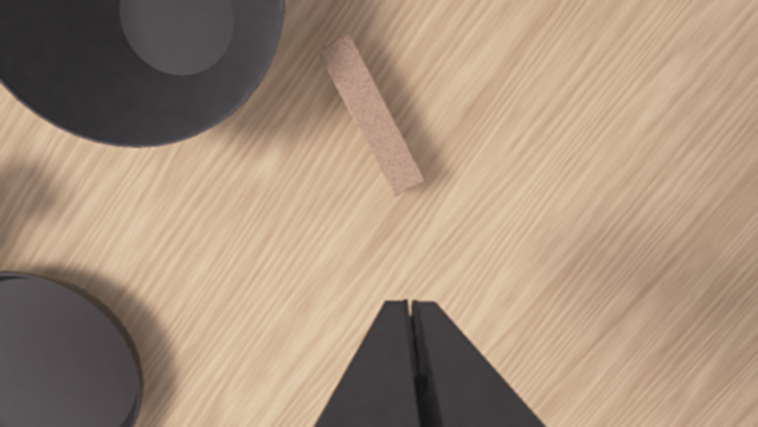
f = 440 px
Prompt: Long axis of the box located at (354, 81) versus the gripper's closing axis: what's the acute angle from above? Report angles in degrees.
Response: 61

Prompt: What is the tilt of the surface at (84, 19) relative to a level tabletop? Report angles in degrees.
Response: 47

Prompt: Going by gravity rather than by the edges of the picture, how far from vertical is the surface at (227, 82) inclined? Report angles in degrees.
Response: 40

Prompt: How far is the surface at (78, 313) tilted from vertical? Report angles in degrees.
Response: 90

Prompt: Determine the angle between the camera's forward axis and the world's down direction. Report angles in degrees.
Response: 11

